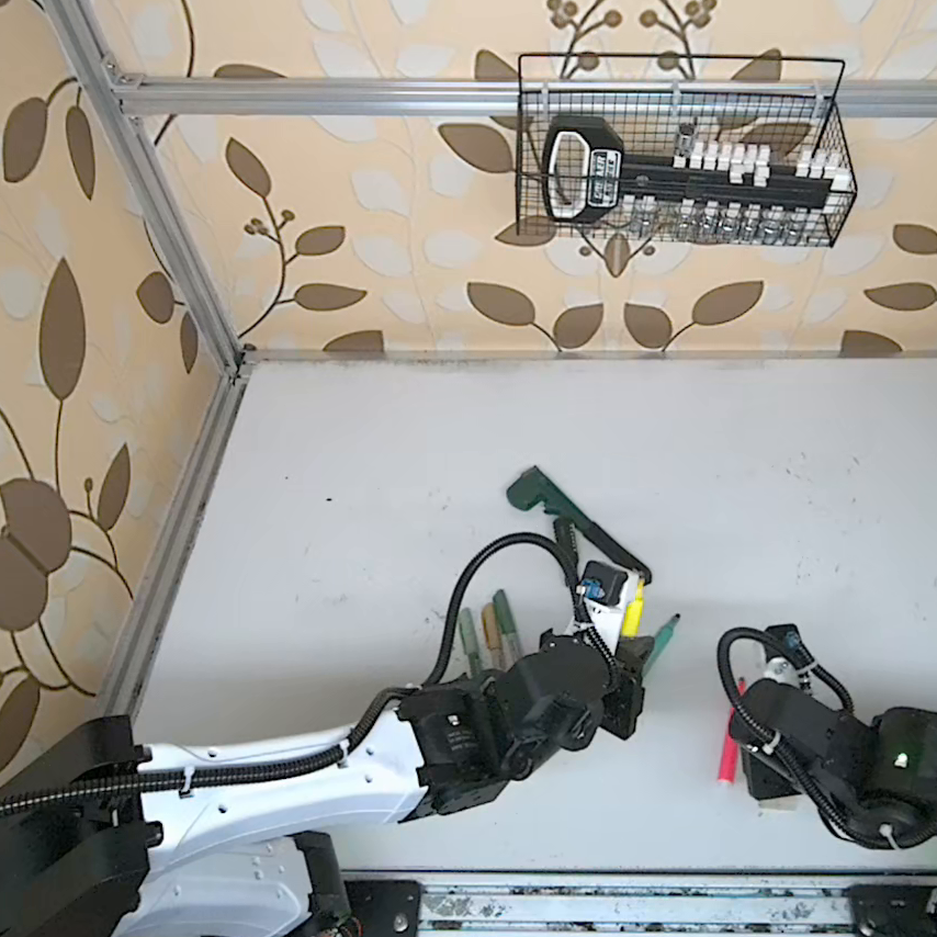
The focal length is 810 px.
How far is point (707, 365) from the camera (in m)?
1.213
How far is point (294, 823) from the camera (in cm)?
49.8
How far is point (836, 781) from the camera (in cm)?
59.8
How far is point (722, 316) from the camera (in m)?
1.208
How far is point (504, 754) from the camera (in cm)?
58.7
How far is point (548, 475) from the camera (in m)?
1.079
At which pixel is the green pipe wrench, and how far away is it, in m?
(533, 489), 1.055 m
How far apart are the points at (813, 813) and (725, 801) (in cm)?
8.9
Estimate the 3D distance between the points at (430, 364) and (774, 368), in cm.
51.9
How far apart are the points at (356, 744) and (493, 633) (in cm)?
40.7
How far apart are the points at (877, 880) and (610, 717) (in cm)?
33.7
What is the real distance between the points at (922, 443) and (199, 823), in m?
0.990
